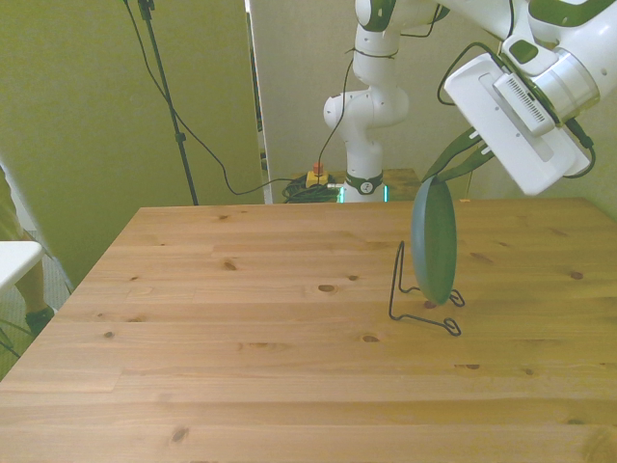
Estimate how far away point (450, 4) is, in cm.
66.7
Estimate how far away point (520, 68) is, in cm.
47.0
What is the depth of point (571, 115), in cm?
46.2
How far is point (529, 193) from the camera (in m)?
0.49
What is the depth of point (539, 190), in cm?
48.3
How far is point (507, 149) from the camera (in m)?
0.50
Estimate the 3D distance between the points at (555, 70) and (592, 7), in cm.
7.8
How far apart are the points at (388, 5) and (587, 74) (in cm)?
44.7
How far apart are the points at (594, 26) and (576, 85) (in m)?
0.07
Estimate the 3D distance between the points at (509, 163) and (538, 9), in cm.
19.7
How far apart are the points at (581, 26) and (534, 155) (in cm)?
15.3
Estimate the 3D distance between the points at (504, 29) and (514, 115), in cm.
24.7
